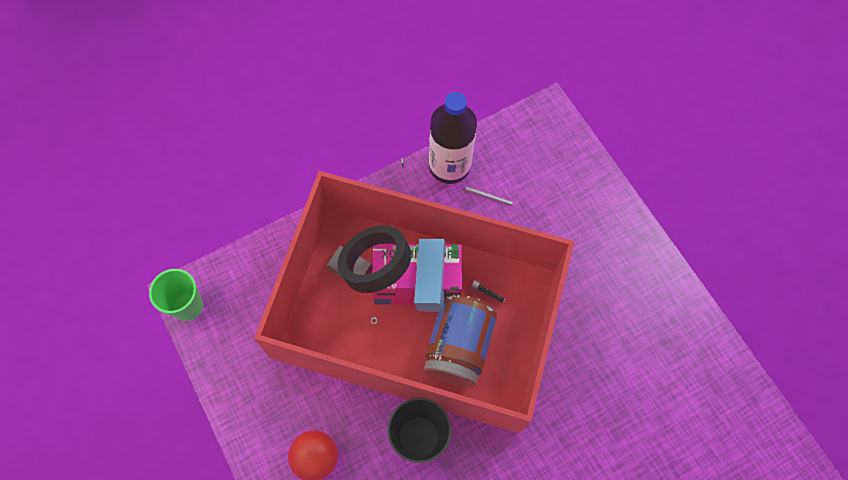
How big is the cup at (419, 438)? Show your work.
True span ≈ 9.3 cm
Edges: (419, 398), (419, 462)
Apparent span = 462 − 398 = 64 px
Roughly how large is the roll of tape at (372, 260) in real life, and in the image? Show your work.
True span ≈ 10.0 cm
Edges: (344, 279), (405, 239)
Apparent span = √((405 − 344)² + (279 − 239)²) = 73 px
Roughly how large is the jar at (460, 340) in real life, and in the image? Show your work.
True span ≈ 12.3 cm
Edges: (448, 382), (473, 298)
Apparent span = √((473 − 448)² + (382 − 298)²) = 88 px
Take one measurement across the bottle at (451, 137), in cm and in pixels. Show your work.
True span ≈ 6.4 cm
Edges: (430, 137), (474, 138)
Apparent span = √((474 − 430)² + (138 − 137)²) = 44 px
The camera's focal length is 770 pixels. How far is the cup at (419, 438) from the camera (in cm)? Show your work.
Depth = focal length × true span / apparent span = 770 × 9.3 / 64 = 111.9 cm
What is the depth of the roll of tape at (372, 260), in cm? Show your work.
Depth = focal length × true span / apparent span = 770 × 10.0 / 73 = 105.5 cm
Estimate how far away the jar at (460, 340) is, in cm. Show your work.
Depth = focal length × true span / apparent span = 770 × 12.3 / 88 = 107.6 cm
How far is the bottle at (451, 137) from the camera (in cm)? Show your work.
Depth = focal length × true span / apparent span = 770 × 6.4 / 44 = 112.0 cm
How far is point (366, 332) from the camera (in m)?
1.150
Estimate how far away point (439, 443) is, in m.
1.070
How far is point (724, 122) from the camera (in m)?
2.087
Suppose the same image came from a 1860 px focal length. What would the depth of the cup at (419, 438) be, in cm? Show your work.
Depth = focal length × true span / apparent span = 1860 × 9.3 / 64 = 270.3 cm
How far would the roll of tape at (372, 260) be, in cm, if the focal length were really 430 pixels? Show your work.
Depth = focal length × true span / apparent span = 430 × 10.0 / 73 = 58.9 cm
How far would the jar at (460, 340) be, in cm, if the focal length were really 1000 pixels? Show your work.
Depth = focal length × true span / apparent span = 1000 × 12.3 / 88 = 139.8 cm
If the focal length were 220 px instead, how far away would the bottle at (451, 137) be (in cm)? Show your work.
Depth = focal length × true span / apparent span = 220 × 6.4 / 44 = 32.0 cm
